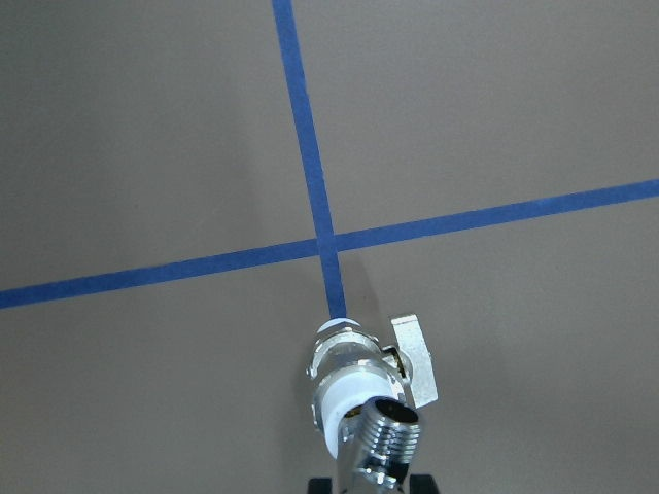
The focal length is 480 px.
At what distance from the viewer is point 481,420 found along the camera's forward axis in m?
0.296

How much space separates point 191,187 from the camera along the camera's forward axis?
0.266 metres

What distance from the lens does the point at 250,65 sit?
0.259 metres

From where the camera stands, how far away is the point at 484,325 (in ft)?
0.942

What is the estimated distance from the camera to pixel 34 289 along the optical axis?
0.269 meters

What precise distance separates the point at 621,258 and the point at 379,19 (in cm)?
20.0

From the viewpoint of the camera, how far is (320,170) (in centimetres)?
26.9

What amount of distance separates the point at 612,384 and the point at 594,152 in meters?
0.144

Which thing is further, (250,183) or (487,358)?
(487,358)

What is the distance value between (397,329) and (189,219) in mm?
135

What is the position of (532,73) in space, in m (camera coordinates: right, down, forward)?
(0.115, -0.097, 0.268)

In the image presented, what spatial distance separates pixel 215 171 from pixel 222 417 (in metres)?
0.146

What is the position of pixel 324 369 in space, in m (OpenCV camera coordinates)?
(-0.002, 0.057, 0.222)

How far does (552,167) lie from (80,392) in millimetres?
304

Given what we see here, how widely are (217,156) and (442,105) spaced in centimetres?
12.9

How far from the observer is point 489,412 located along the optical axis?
295 mm

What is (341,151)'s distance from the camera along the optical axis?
10.55 inches

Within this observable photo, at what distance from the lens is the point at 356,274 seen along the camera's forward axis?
0.278 meters

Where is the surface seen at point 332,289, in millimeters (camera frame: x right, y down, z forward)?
(2, 25, 279)

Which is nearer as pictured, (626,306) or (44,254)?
(44,254)
